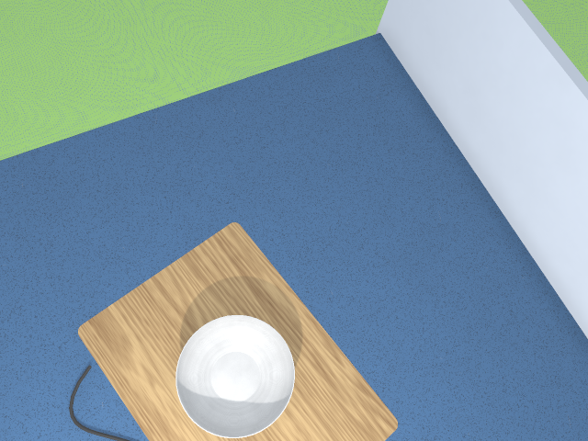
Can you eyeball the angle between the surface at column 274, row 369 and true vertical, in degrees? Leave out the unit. 61
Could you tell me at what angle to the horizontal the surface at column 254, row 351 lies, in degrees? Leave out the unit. 23
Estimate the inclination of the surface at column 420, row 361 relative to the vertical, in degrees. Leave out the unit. 90
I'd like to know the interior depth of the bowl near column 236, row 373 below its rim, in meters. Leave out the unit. 0.041
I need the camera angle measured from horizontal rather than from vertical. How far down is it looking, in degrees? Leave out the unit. 67
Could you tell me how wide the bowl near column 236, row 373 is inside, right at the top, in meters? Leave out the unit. 0.165
